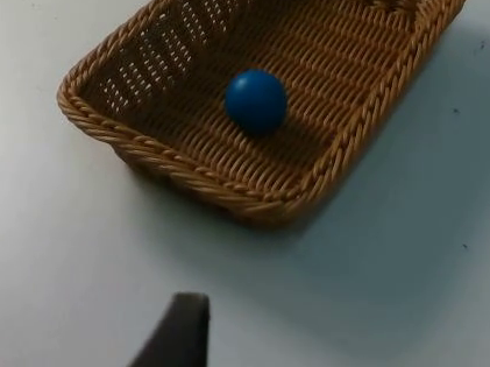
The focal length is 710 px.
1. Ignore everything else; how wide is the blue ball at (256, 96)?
4.2 cm.
